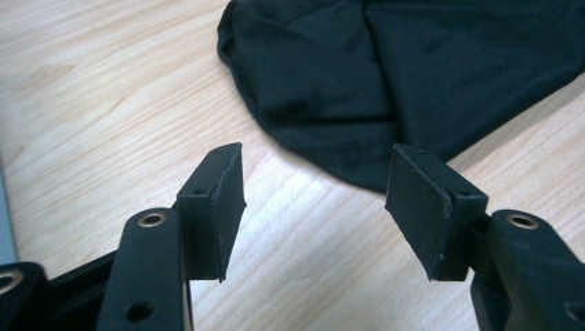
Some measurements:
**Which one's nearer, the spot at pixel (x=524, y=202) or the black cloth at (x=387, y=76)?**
the spot at pixel (x=524, y=202)

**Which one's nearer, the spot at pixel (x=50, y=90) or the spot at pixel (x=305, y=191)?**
the spot at pixel (x=305, y=191)

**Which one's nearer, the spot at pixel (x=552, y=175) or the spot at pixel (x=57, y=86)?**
the spot at pixel (x=552, y=175)

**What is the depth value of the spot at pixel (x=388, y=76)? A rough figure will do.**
about 18 cm

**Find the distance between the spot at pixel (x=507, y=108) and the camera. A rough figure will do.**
about 17 cm

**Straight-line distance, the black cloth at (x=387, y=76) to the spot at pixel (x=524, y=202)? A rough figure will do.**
about 10 cm

